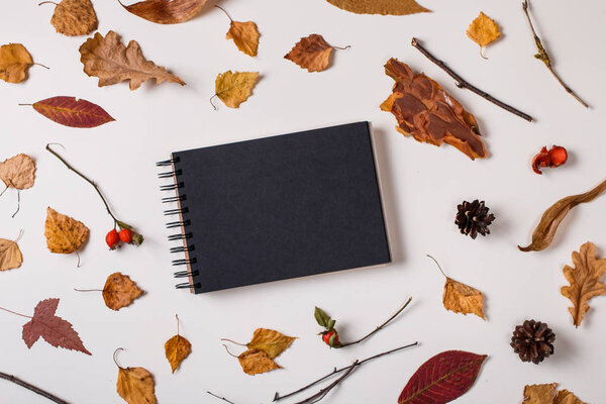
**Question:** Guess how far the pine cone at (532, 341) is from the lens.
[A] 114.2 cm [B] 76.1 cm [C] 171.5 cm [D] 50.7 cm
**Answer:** B

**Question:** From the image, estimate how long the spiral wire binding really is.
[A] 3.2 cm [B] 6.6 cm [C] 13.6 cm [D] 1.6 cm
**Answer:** C

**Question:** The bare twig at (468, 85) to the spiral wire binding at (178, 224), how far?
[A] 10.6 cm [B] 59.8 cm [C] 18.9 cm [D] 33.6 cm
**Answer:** D

